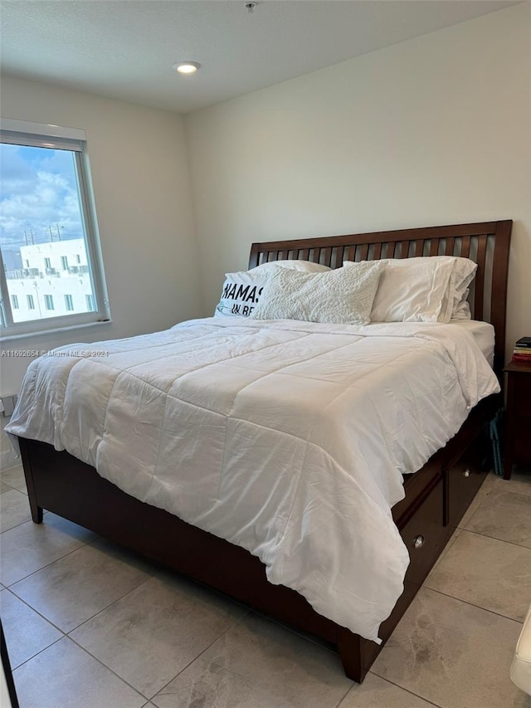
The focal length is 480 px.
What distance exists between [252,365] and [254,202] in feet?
7.59

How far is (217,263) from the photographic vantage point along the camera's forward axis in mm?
4176

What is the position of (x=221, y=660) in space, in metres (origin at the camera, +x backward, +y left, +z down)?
(-1.52, 0.14, 0.97)

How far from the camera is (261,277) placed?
127 inches

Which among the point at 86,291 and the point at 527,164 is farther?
the point at 86,291

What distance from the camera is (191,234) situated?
13.8 ft

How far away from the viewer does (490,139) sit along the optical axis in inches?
104

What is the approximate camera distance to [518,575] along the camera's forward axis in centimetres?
181

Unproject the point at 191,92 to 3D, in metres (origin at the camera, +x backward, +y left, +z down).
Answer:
(-3.50, 0.54, -1.90)

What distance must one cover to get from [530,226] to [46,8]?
8.65 ft

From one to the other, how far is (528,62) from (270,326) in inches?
74.7

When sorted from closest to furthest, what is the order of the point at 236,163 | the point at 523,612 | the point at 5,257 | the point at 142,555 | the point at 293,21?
the point at 523,612 < the point at 142,555 < the point at 293,21 < the point at 5,257 < the point at 236,163

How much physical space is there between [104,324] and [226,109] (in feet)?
6.27

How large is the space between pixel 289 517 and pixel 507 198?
2238 mm

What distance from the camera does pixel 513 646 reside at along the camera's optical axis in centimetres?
149

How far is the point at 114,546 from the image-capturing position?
7.19 feet

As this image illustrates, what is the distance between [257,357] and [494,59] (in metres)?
2.09

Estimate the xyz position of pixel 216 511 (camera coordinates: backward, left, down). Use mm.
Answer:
(-1522, 156, 498)

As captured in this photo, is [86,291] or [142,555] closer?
[142,555]

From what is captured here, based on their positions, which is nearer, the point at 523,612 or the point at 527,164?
the point at 523,612

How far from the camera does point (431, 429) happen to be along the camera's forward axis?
1746mm

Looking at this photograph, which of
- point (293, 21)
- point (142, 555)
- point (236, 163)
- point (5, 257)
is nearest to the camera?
point (142, 555)

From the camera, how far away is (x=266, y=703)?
1357 mm
